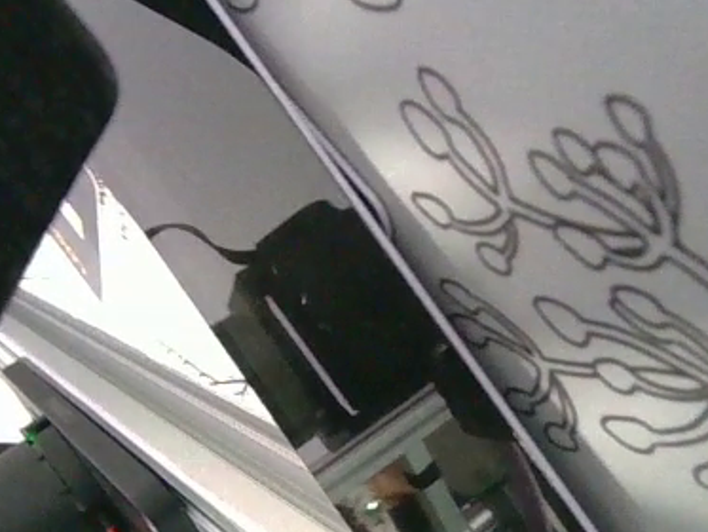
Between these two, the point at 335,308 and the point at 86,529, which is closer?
the point at 335,308

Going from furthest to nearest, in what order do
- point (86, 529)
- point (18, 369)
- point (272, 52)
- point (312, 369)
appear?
point (18, 369) → point (86, 529) → point (312, 369) → point (272, 52)

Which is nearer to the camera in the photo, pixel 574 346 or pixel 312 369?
pixel 574 346

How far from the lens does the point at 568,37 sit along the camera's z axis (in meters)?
0.041

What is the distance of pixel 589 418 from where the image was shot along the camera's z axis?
57mm

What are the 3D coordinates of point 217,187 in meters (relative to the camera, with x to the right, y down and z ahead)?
(-0.014, -0.008, 0.084)

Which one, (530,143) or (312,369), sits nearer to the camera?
(530,143)

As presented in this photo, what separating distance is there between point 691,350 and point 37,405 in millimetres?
309

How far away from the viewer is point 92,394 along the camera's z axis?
0.253 m

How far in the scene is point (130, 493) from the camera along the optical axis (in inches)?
9.14

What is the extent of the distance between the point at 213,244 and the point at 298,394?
0.065 feet

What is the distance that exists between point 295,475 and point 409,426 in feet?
0.188

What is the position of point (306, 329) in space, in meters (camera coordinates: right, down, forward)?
(-0.005, 0.007, 0.084)

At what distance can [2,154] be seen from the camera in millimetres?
43

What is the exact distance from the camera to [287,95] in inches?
2.60

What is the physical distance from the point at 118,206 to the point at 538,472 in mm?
76

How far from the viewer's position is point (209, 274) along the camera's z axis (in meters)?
0.100

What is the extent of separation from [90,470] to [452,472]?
9.03 inches

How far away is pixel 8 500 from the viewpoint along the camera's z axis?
277 mm

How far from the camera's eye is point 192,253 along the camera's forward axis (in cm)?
10.0

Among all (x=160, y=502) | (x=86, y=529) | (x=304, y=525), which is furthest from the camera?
(x=86, y=529)

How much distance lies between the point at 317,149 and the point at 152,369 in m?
0.112

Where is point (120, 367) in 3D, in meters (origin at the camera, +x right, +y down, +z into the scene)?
(-0.057, 0.025, 0.199)
